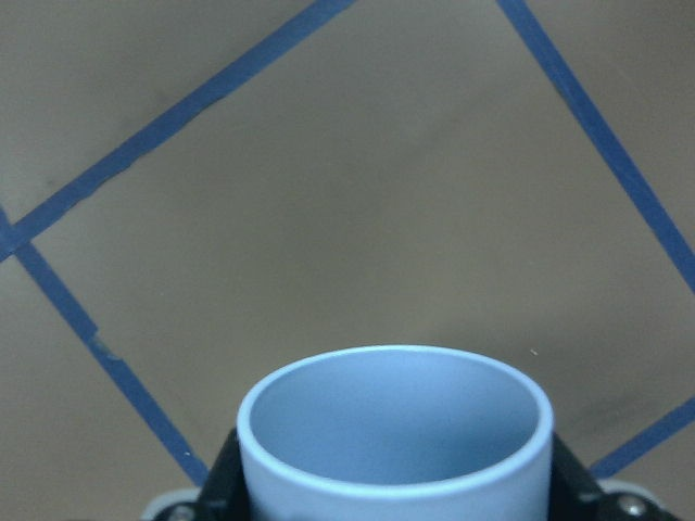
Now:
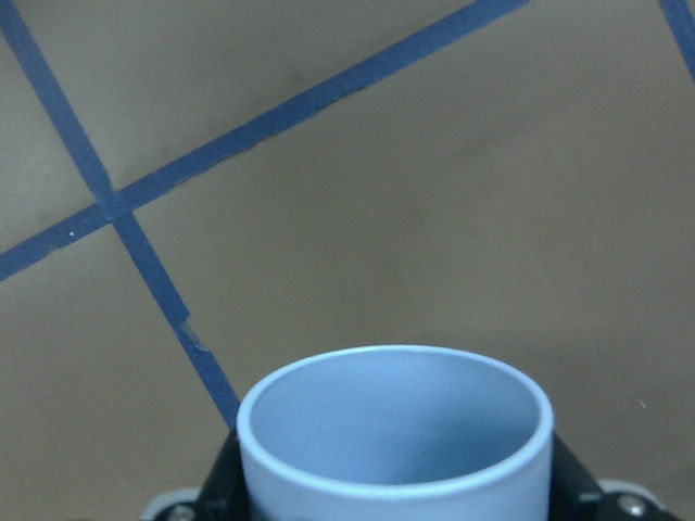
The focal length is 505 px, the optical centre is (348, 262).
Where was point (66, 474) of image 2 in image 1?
[8, 492]
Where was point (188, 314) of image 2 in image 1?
[96, 327]
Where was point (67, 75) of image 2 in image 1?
out of view
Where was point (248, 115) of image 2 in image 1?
[121, 138]
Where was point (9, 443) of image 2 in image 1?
out of view
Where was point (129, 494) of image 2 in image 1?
[69, 502]
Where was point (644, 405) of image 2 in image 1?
[531, 352]
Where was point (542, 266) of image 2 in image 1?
[414, 236]
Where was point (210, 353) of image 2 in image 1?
[122, 361]
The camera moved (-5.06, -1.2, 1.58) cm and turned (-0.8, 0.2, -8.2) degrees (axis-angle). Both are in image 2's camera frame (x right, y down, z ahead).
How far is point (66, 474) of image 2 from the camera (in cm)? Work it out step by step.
Same point in image 1: (8, 492)
Lens distortion: small
Corrected for the turn = (8, 492) rotated by (0.8, -0.2, 8.2) degrees = (-21, 433)
Parallax in x = -21 - 66 = -87 px
Pixels from centre = -21 - 348 = -369 px
Depth = (focal length * move right - pixels from centre * move ahead) / parallax = (505 * (-5.06) - (-369) * 1.58) / (-87) = (-2555.3 - (-583.02)) / (-87) = -1972.28 / (-87) = 22.7 cm
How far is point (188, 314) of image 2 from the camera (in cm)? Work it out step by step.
Same point in image 1: (96, 327)
Lens distortion: small
Corrected for the turn = (96, 327) rotated by (0.8, -0.2, 8.2) degrees = (88, 283)
Parallax in x = 88 - 188 = -100 px
Pixels from centre = 88 - 348 = -260 px
Depth = (focal length * move right - pixels from centre * move ahead) / parallax = (505 * (-5.06) - (-260) * 1.58) / (-100) = (-2555.3 - (-410.8)) / (-100) = -2144.5 / (-100) = 21.4 cm
